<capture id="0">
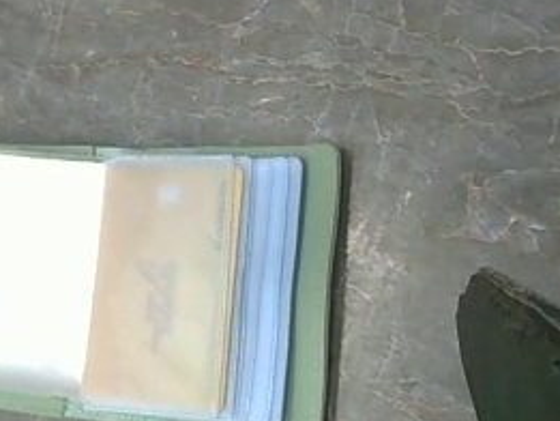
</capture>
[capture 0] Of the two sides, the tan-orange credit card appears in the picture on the left.
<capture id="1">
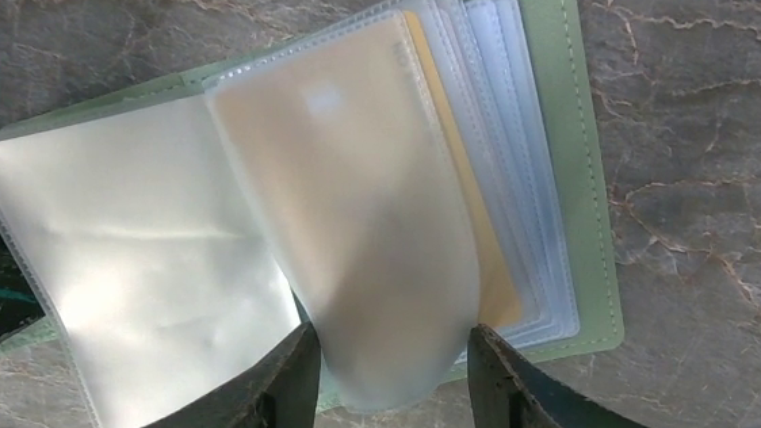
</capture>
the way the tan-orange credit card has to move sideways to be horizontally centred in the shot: left.
